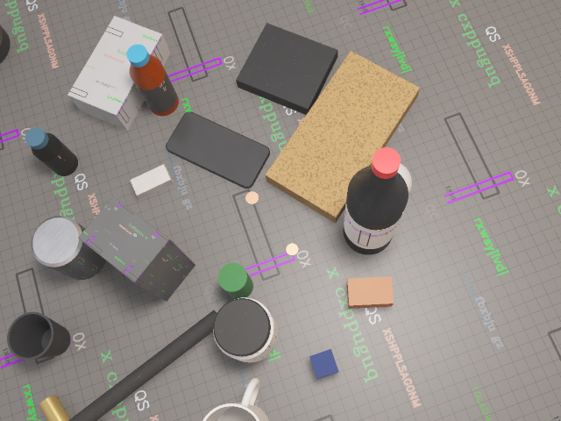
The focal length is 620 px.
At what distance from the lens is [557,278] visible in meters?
0.915

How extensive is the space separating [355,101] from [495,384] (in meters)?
0.469

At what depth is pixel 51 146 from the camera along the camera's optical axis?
36.70 inches

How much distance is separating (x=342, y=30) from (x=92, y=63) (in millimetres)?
418

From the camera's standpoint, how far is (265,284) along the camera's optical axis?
3.091 ft

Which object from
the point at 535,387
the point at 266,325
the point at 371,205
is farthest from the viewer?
the point at 535,387

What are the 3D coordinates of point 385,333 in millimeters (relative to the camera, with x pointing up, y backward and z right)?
(-180, -910, 153)

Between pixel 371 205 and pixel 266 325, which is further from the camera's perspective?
pixel 266 325

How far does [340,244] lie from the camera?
3.123 feet

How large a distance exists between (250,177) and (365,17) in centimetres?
34.6

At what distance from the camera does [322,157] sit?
0.957 metres

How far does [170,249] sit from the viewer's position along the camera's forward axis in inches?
32.35

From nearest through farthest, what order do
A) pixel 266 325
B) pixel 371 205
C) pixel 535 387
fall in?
1. pixel 371 205
2. pixel 266 325
3. pixel 535 387

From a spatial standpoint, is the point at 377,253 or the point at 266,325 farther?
the point at 377,253

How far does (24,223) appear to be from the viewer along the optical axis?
99.7cm

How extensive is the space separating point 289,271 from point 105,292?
285mm

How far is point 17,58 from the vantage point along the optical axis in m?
1.084

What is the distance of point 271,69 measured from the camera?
101.5cm

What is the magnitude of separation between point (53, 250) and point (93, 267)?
0.083 metres

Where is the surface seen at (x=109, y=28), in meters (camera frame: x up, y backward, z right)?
(0.298, -1.018, -0.281)

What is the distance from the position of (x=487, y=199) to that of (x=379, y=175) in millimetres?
352

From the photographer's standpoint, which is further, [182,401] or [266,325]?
[182,401]

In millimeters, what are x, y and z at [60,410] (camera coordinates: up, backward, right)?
(-286, -891, -315)
